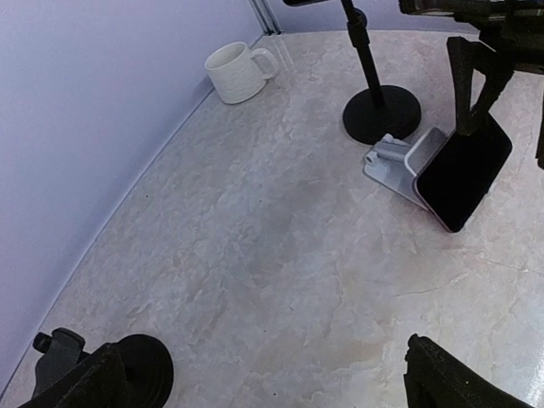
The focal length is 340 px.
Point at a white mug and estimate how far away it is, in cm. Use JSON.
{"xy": [237, 79], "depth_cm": 57.8}
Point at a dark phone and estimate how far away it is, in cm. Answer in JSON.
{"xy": [456, 180], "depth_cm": 29.5}
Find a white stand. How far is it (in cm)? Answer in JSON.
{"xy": [395, 161], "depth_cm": 37.3}
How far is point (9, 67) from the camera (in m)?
0.405
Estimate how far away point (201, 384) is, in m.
0.324
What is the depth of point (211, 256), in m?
0.428
